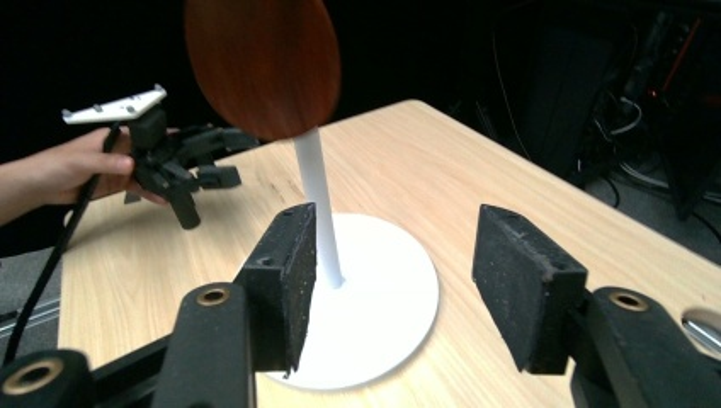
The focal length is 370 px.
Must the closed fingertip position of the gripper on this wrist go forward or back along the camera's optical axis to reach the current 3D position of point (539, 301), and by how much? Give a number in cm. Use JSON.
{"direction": "back", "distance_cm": 4.1}

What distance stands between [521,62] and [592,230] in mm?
1099

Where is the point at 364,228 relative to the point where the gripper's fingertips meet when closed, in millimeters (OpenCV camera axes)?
(-3, 23, 322)

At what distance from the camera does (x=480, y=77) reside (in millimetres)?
1414

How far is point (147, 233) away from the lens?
1.504 feet

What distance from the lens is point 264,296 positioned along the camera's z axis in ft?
0.23

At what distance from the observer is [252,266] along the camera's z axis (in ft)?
0.23

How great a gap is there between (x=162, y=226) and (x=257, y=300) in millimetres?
458

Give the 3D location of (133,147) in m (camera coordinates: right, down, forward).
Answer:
(-0.233, -0.058, 0.379)

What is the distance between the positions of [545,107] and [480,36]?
347 millimetres

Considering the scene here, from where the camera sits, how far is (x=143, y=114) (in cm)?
36.5

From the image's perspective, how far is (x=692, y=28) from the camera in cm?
124.7

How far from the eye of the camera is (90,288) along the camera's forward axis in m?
0.40

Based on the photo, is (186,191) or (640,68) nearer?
(186,191)

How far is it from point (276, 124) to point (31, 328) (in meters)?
1.34

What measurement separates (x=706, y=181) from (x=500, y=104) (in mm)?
699

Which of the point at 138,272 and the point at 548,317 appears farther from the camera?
the point at 138,272

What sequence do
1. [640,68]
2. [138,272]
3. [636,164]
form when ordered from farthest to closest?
[636,164]
[640,68]
[138,272]

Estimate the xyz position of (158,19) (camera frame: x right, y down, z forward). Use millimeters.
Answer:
(-502, -461, 917)

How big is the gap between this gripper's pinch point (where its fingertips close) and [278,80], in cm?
9.7

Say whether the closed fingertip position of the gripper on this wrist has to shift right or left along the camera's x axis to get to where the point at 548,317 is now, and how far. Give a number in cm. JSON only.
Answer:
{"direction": "right", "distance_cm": 2.8}

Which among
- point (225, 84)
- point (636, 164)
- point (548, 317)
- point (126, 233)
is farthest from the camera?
point (636, 164)

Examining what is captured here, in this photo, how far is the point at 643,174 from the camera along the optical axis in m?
1.52

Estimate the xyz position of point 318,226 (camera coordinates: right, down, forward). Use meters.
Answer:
(-0.034, 0.019, 0.303)

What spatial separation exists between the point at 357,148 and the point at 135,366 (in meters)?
0.54

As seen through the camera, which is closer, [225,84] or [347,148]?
[225,84]

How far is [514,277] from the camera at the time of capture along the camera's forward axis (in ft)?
0.27
